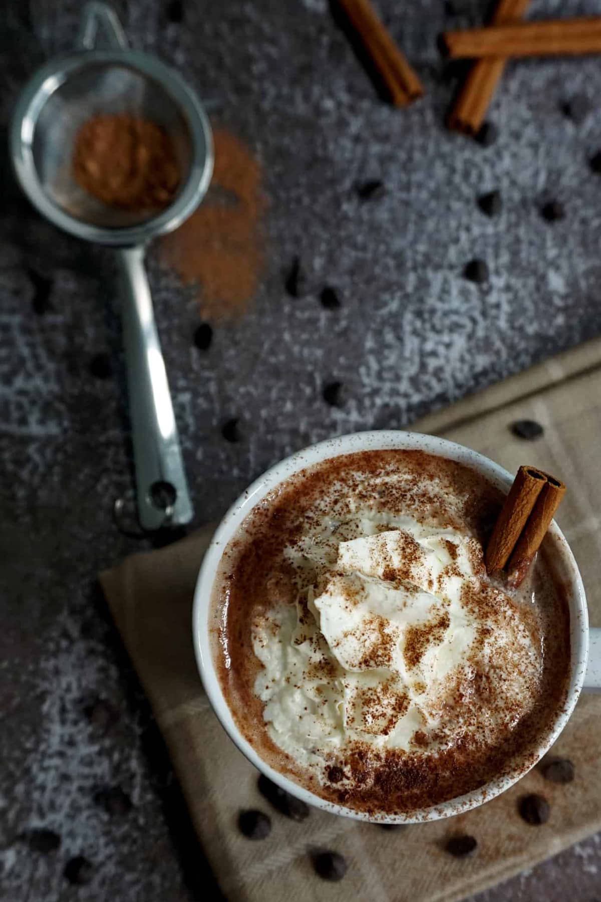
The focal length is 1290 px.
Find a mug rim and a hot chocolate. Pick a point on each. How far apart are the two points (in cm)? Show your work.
Mug rim: pixel (338, 451), depth ≈ 35.4 cm
Hot chocolate: pixel (385, 634), depth ≈ 33.6 cm
Difference across the image ≈ 4.9 cm
Depth difference = 35.4 - 33.6 = 1.8 cm
Total distance = √(difference across the image² + depth difference²) = √(4.9² + 1.8²) = 5.2 cm
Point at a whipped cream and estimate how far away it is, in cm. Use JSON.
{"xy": [390, 642], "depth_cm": 33.5}
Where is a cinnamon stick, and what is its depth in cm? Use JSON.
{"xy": [535, 529], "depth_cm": 34.0}
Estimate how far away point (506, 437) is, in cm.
41.9
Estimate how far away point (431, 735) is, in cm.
34.2
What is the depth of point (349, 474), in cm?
35.6
